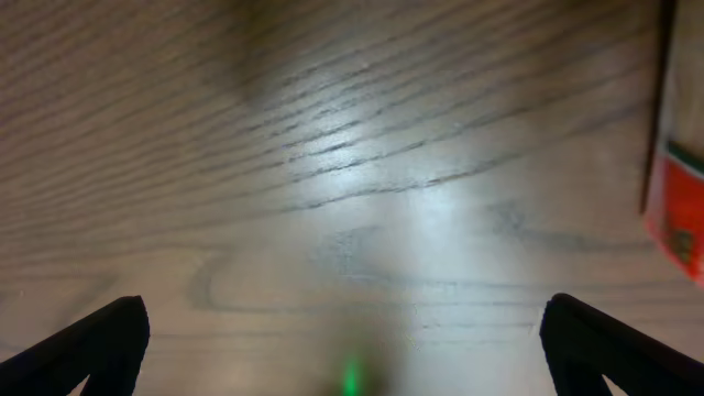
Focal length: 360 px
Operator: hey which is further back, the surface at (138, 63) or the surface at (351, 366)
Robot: surface at (351, 366)
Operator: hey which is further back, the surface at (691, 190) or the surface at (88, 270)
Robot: surface at (88, 270)
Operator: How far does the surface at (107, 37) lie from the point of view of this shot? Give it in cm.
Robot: 12
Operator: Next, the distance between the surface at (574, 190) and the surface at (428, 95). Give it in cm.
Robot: 7
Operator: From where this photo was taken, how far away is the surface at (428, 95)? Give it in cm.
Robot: 12
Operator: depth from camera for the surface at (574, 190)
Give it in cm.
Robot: 13
